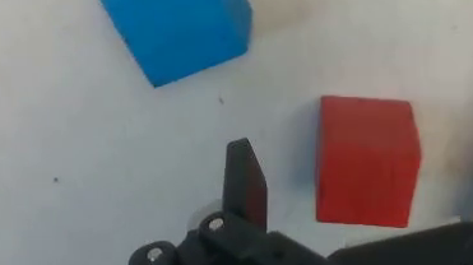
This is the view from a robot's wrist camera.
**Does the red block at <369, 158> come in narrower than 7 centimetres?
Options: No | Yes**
Yes

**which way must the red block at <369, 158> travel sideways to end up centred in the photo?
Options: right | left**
left

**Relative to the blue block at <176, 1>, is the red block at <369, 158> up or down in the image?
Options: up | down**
down

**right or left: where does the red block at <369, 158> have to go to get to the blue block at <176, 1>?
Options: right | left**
left

